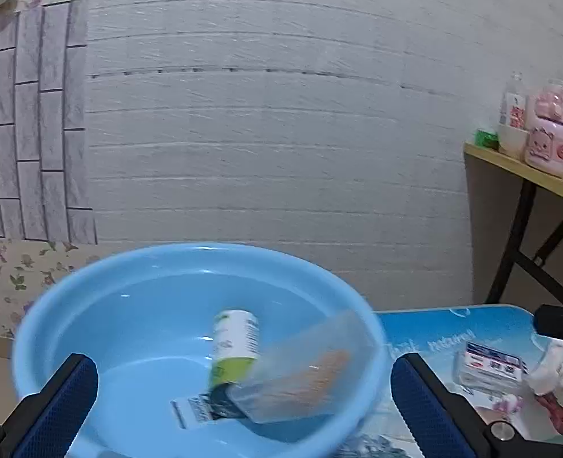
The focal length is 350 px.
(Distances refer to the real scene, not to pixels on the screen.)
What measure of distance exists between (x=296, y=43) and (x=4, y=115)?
69.8 centimetres

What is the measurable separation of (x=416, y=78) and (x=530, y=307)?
0.926 meters

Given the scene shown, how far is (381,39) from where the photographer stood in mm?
680

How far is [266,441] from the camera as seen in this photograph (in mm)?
229

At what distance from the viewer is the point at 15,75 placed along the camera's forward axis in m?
0.593

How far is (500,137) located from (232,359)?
773 millimetres

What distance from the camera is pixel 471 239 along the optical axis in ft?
2.934

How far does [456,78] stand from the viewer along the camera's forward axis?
0.726 metres

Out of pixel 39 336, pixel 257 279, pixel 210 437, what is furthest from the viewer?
pixel 257 279

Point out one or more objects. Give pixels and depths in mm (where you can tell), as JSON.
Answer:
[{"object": "light-blue basin", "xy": [62, 342], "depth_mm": 219}, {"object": "green-and-white bottle", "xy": [234, 348], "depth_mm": 268}, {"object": "crumpled white wrapper", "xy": [554, 370]}]

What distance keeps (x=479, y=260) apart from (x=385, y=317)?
2.247ft

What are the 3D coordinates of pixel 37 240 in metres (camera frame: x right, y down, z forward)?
(-0.627, 0.020, 0.754)

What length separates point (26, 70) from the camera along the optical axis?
594 millimetres

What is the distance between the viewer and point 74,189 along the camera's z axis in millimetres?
721

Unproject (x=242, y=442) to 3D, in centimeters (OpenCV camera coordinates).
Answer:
(-2.6, 15.9, 22.8)

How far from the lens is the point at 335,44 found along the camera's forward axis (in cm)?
67.6

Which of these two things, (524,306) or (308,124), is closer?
(308,124)

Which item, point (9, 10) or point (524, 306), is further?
point (524, 306)
